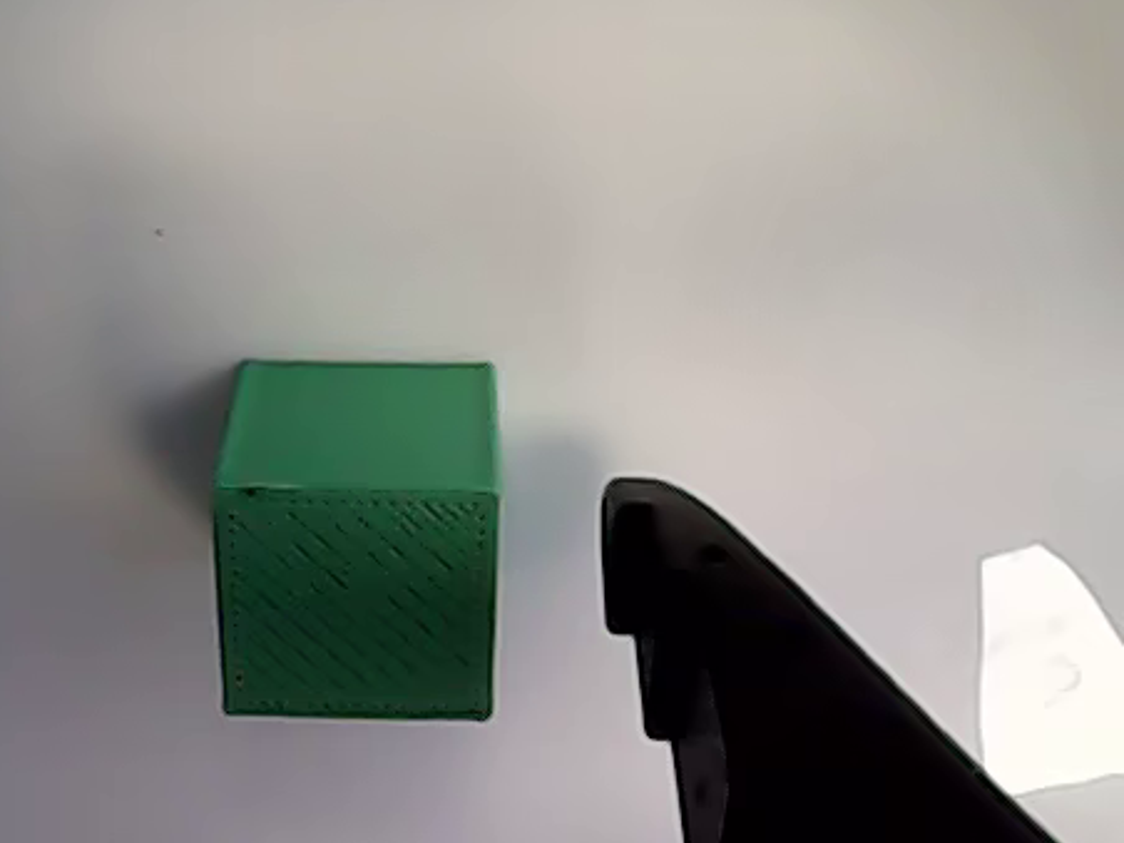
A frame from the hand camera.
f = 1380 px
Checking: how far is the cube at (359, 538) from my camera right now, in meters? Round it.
0.10 m.
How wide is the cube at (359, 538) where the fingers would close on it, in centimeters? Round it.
2 cm.
